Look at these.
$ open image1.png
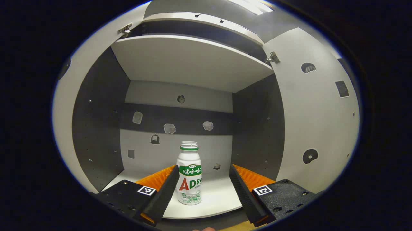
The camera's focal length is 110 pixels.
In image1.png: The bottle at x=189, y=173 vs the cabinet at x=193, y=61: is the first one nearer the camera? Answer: yes
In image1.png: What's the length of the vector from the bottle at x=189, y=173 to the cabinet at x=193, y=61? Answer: approximately 0.307 meters
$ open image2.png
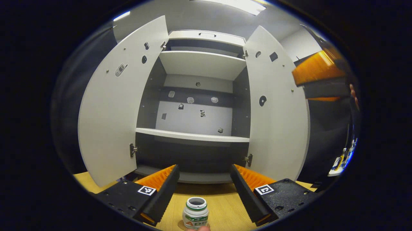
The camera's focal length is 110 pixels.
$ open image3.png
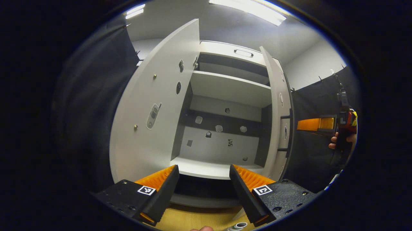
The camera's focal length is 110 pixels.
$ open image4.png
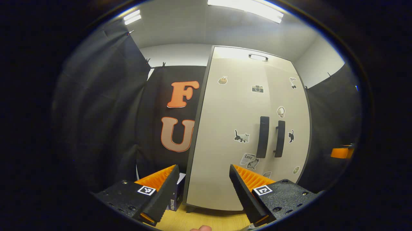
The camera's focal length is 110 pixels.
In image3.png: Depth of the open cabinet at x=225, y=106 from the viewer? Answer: approximately 0.618 meters
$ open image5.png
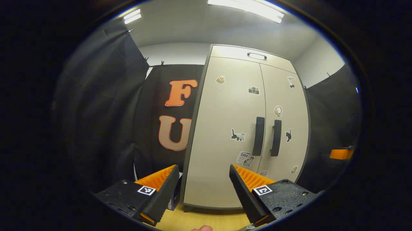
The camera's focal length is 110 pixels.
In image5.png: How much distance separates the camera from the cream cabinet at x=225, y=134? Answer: approximately 0.328 meters
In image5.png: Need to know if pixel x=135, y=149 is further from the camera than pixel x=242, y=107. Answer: yes
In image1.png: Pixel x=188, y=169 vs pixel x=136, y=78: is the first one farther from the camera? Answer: no
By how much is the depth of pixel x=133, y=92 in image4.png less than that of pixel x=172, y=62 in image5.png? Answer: 0.408 meters
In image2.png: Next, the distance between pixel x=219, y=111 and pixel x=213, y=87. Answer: approximately 0.180 meters
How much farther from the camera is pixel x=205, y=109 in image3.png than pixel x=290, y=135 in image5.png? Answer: 0.313 meters
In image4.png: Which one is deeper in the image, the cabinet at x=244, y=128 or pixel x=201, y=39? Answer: pixel x=201, y=39
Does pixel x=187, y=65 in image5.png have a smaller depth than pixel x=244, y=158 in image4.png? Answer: no
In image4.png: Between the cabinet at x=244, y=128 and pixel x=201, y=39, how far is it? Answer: approximately 2.092 meters
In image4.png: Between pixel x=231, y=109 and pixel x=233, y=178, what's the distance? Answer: approximately 0.268 meters
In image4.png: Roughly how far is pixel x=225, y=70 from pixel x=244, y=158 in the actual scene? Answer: approximately 0.385 meters
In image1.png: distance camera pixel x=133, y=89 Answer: approximately 0.316 meters
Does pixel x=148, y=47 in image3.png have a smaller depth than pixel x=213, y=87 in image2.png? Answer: no
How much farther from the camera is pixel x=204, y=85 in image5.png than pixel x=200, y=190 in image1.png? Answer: 0.192 meters
